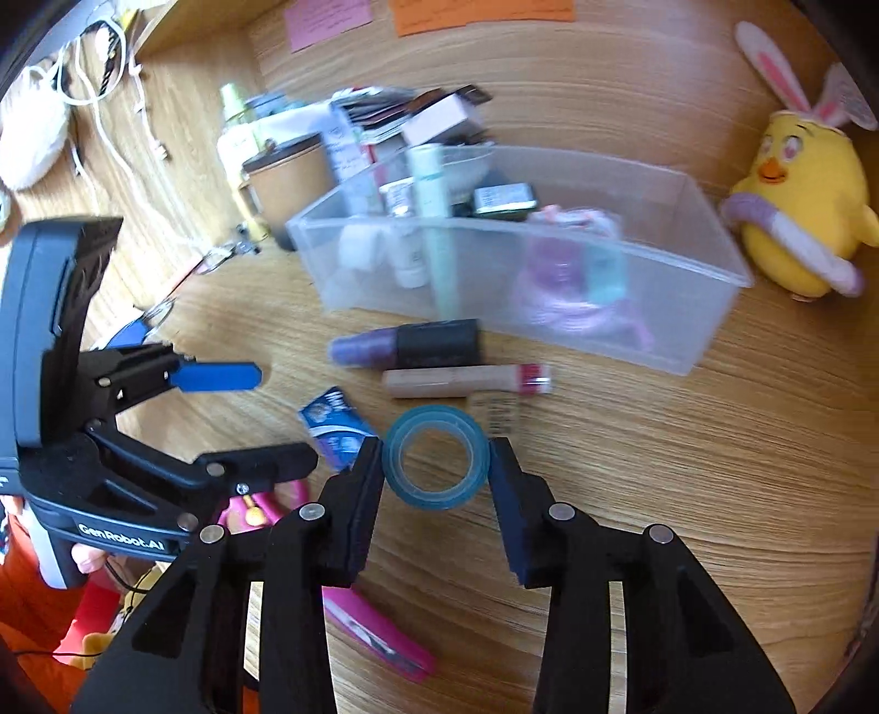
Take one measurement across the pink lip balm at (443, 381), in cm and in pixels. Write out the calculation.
Actual size: about 8.3 cm
Opposite edges: (383, 384), (550, 378)
Apparent size = sqrt((550 - 383)^2 + (384 - 378)^2) = 167 px
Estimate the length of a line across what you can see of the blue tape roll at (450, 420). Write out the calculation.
Actual size: about 3.7 cm
Opposite edges: (435, 405), (435, 509)
Apparent size = 509 - 405 = 104 px
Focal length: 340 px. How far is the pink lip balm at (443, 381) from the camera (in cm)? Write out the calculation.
Depth = focal length * actual size / apparent size = 340 * 8.3 / 167 = 16.9 cm
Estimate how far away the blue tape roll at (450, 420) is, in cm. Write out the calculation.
Depth = focal length * actual size / apparent size = 340 * 3.7 / 104 = 12.1 cm
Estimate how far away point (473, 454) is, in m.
0.114
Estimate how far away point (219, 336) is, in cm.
25.8
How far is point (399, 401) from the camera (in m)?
0.180
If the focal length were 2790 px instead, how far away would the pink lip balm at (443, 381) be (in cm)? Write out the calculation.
Depth = focal length * actual size / apparent size = 2790 * 8.3 / 167 = 138.7 cm
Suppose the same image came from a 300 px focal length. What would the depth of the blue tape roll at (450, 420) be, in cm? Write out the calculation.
Depth = focal length * actual size / apparent size = 300 * 3.7 / 104 = 10.7 cm
